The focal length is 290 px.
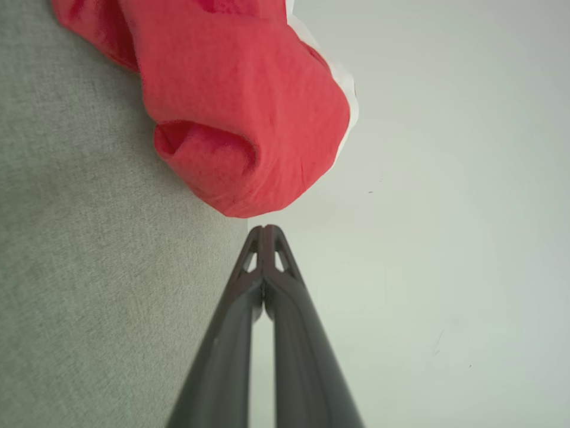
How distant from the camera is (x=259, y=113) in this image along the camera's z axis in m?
0.102

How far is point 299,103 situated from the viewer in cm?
12.4

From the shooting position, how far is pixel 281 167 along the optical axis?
0.405 ft

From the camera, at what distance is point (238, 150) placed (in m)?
0.104
